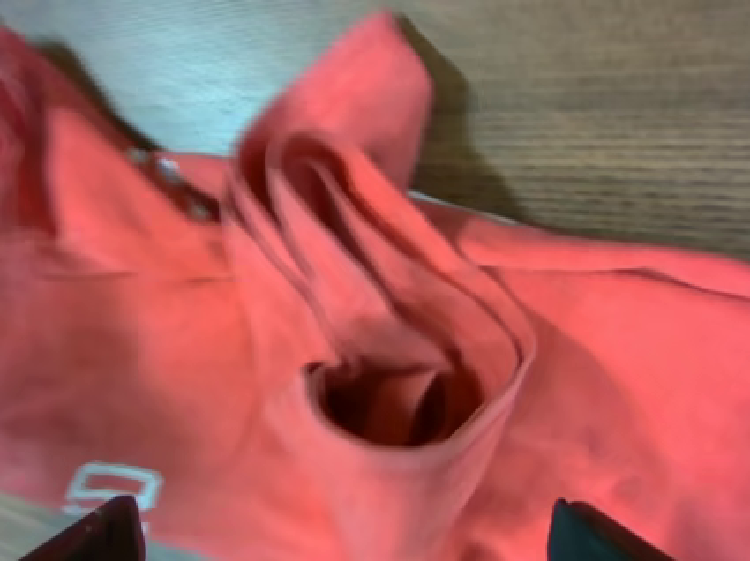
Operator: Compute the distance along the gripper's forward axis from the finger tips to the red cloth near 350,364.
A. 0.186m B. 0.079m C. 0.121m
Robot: B.
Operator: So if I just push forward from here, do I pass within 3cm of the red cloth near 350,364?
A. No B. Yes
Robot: B.
